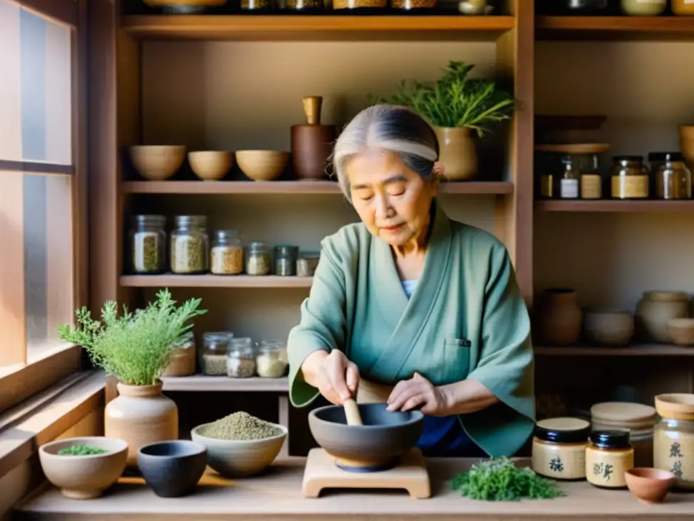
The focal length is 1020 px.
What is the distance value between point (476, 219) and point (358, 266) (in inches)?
47.9

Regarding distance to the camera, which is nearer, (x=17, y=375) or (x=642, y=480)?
(x=642, y=480)

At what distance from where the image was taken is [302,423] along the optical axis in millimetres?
3562

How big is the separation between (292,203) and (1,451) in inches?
70.6

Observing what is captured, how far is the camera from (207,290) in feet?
12.2

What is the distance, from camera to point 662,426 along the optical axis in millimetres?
2157

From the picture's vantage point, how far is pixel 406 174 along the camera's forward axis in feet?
7.63

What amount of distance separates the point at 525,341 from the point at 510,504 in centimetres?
49

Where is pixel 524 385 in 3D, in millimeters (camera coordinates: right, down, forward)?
(422, 296, 2421)

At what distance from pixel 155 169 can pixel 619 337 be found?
165 cm

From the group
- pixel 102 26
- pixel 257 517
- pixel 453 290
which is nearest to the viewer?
pixel 257 517

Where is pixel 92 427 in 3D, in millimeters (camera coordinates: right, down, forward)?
(-701, 459, 2803)

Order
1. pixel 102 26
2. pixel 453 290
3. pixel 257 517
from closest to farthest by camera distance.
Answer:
pixel 257 517 → pixel 453 290 → pixel 102 26

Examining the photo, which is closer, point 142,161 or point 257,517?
point 257,517

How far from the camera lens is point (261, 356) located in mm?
3340

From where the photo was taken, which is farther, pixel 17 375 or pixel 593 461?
pixel 17 375

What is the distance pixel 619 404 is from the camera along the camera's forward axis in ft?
8.02

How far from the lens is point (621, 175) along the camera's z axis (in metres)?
3.39

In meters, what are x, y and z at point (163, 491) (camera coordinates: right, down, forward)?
(-0.37, 0.47, 2.07)

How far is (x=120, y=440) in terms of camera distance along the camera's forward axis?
2180mm

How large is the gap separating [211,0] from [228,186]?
0.60 meters

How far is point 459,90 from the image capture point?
10.7ft

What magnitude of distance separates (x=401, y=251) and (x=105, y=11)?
4.47 ft
